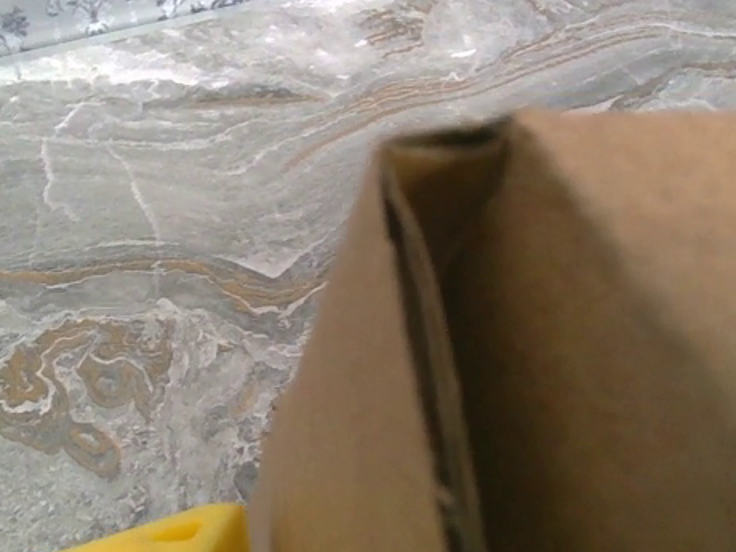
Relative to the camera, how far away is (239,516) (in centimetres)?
8.4

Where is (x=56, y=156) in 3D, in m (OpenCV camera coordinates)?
(-0.110, -0.042, 0.219)

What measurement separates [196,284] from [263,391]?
0.043 m

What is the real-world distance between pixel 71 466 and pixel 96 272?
0.204 feet

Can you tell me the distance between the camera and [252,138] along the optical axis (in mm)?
242

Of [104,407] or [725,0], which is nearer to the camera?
[104,407]

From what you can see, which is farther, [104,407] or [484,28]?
[484,28]

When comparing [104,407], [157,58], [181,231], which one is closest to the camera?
[104,407]

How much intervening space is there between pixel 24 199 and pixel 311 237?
0.097m

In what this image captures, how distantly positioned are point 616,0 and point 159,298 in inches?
11.56

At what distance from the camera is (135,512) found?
6.52 inches

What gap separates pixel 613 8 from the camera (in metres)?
0.342

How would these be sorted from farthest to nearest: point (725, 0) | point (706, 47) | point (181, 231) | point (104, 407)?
1. point (725, 0)
2. point (706, 47)
3. point (181, 231)
4. point (104, 407)

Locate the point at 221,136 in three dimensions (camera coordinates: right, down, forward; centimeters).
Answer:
(-5.6, -5.3, 23.9)

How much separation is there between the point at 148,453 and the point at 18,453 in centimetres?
3.4

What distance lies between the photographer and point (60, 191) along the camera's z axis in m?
0.212

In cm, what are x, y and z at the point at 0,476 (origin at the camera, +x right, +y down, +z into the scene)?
(-9.9, 5.4, 16.3)

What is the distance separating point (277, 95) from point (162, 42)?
53mm

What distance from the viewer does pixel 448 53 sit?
29.3cm

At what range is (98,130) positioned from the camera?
228mm

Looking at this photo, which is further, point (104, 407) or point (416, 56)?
point (416, 56)

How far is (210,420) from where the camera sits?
7.21 inches

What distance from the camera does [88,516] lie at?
6.40 inches
